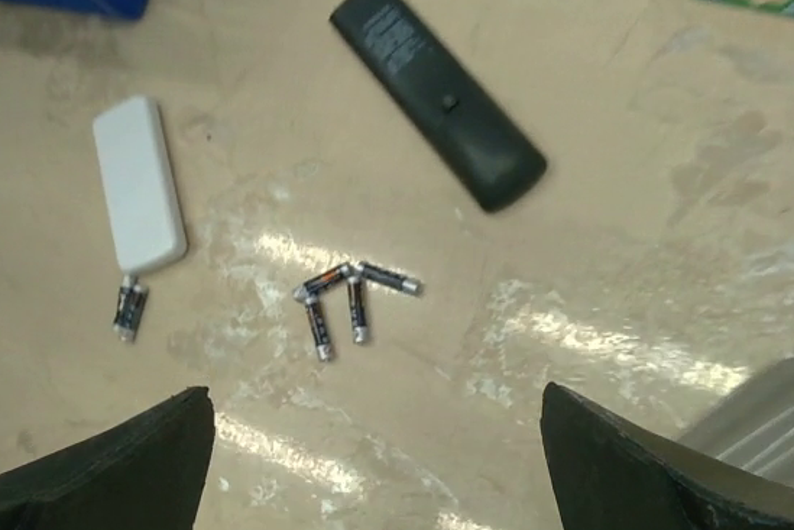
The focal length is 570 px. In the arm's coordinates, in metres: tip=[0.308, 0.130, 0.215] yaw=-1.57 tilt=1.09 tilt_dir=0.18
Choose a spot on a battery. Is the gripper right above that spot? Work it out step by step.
Battery: pixel (313, 304)
Where the gripper would land: (488, 419)
Gap right in the picture ≈ -0.108 m
Gap up in the picture ≈ 0.074 m
Picture right, in the arm's axes = (cos(yaw), sin(yaw)) = (cos(-1.57), sin(-1.57)) = (0.001, -1.000)
Picture up, in the arm's axes = (-sin(yaw), cos(yaw)) = (1.000, 0.001)
Move = gap right × picture right + gap up × picture up = -0.108 × (0.001, -1.000) + 0.074 × (1.000, 0.001) = (0.074, 0.108) m
New position = tip + move = (0.308, 0.130) + (0.074, 0.108) = (0.382, 0.238) m
Length of the move = √(0.074² + 0.108²) = 0.131 m
Lined up (within 0.02 m)? 0.131 ≥ 0.02, so no
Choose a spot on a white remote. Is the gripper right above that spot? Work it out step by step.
White remote: pixel (148, 232)
Where the gripper would land: (488, 419)
Gap right in the picture ≈ -0.233 m
Gap up in the picture ≈ 0.132 m
Picture right, in the arm's axes = (cos(yaw), sin(yaw)) = (cos(-1.57), sin(-1.57)) = (0.001, -1.000)
Picture up, in the arm's axes = (-sin(yaw), cos(yaw)) = (1.000, 0.001)
Move = gap right × picture right + gap up × picture up = -0.233 × (0.001, -1.000) + 0.132 × (1.000, 0.001) = (0.132, 0.233) m
New position = tip + move = (0.308, 0.130) + (0.132, 0.233) = (0.440, 0.363) m
Length of the move = √(0.132² + 0.233²) = 0.268 m
Lined up (within 0.02 m)? 0.268 ≥ 0.02, so no
